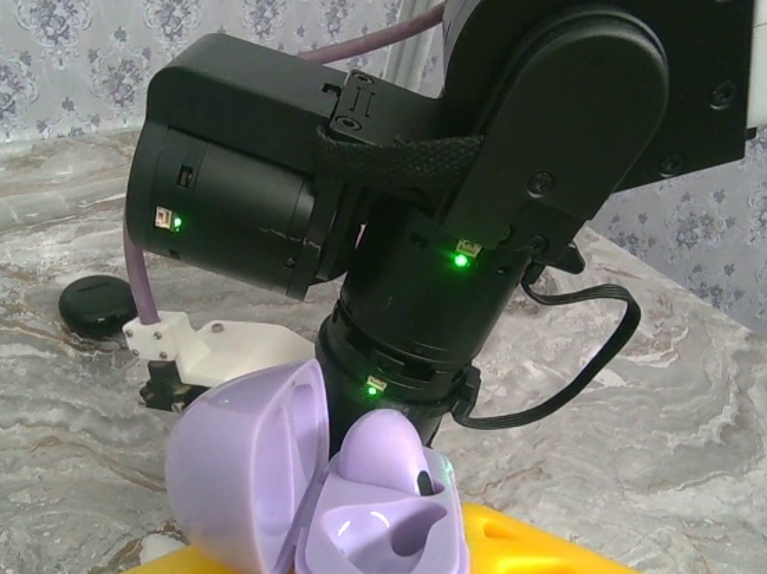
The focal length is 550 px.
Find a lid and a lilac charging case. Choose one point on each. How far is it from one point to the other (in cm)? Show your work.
Lid: pixel (246, 458), depth ≈ 5.7 cm
Lilac charging case: pixel (375, 548), depth ≈ 7.0 cm
Difference in the image plane ≈ 2.0 cm
Depth difference = 7.0 − 5.7 = 1.3 cm
Total distance = √(difference in the image plane² + depth difference²) = √(2.0² + 1.3²) = 2.4 cm
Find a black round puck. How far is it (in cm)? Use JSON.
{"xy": [97, 305], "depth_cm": 35.5}
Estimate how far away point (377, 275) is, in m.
0.179
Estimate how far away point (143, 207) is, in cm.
16.0
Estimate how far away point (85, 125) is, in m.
0.561
